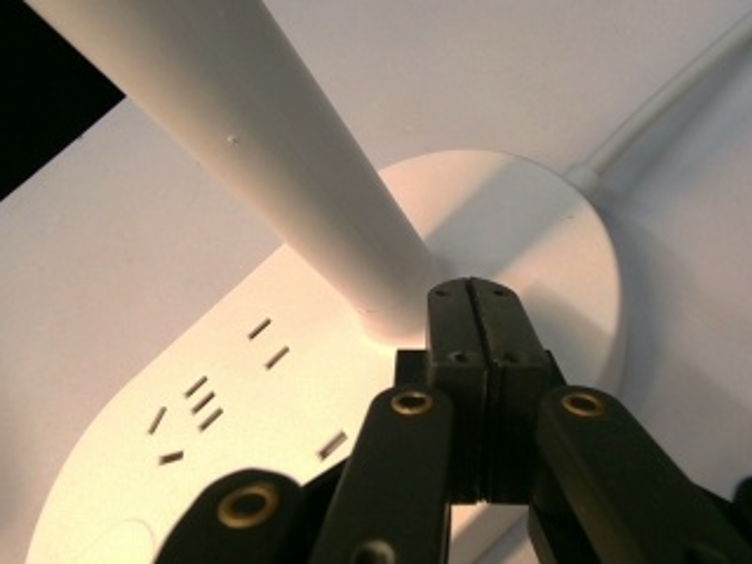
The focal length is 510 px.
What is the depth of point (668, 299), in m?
0.137
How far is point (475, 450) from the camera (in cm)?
7.5
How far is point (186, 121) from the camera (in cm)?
6.8
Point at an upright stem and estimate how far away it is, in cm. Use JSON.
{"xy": [224, 130], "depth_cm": 7.0}
